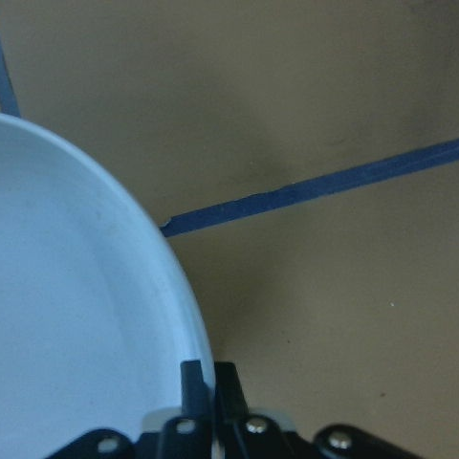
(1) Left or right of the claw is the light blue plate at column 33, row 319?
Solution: left
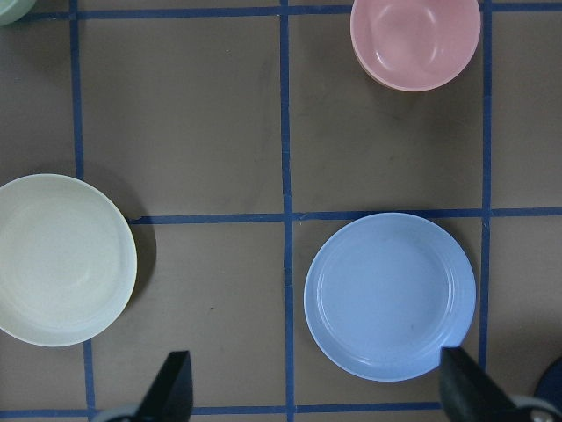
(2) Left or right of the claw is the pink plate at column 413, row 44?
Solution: right
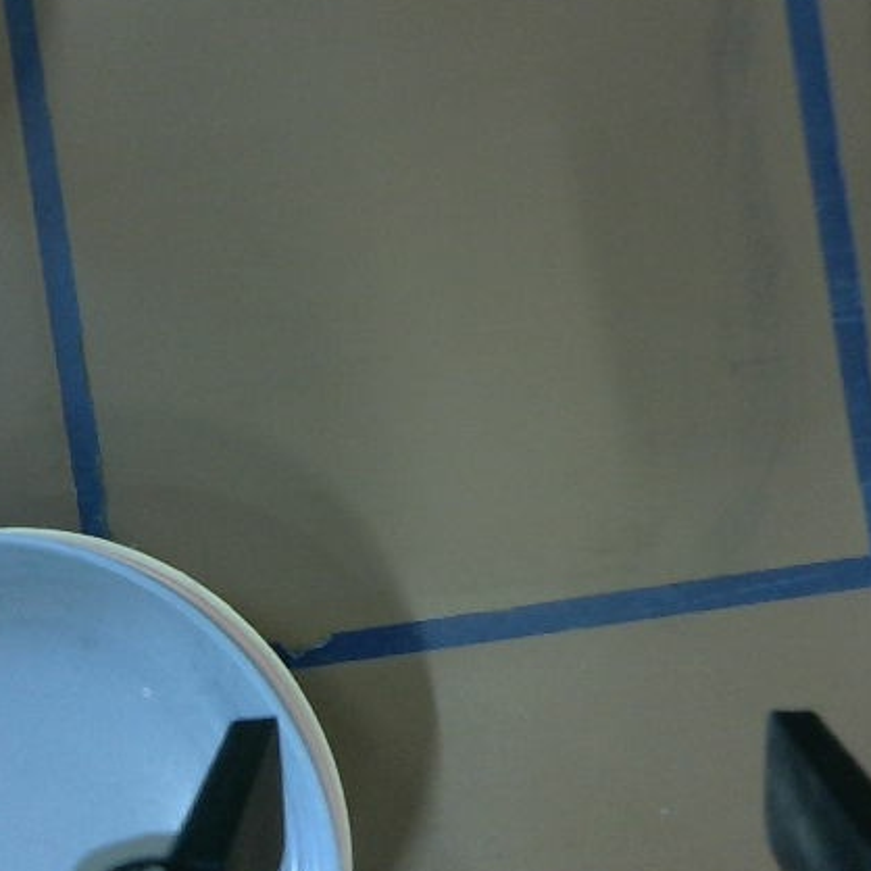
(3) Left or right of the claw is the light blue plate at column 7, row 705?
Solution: left
